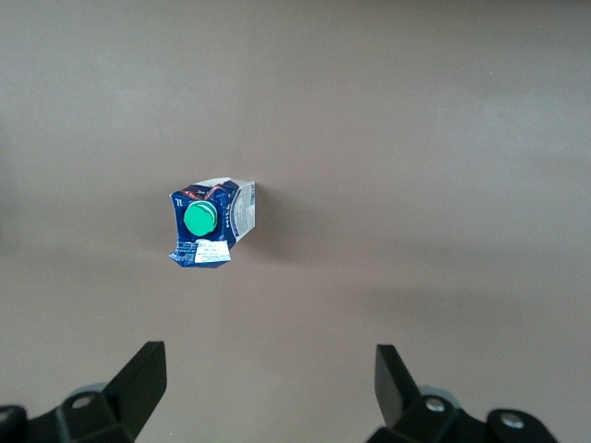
Q1. What side-to-side motion aligns the claw with the green cap at pixel 199,219?
A1. Left by 8.3 centimeters.

Q2. How far is it, along the gripper's heading, from the fingertips to the green cap at pixel 199,219?
A2. 19.4 centimeters.

